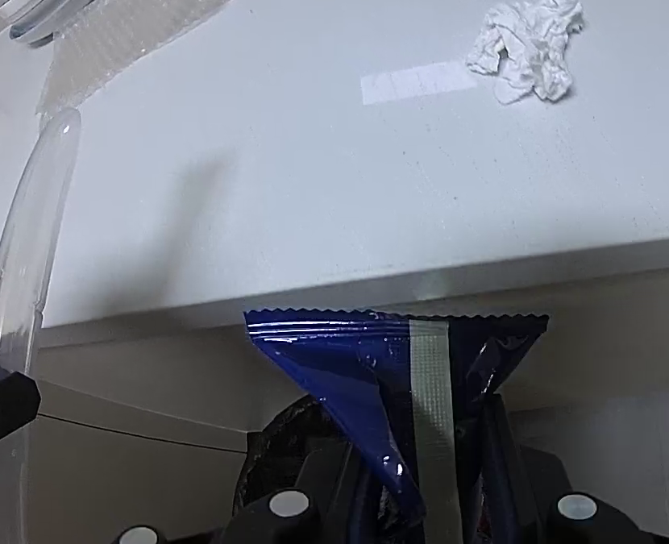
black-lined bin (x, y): (281, 450)
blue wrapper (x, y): (418, 410)
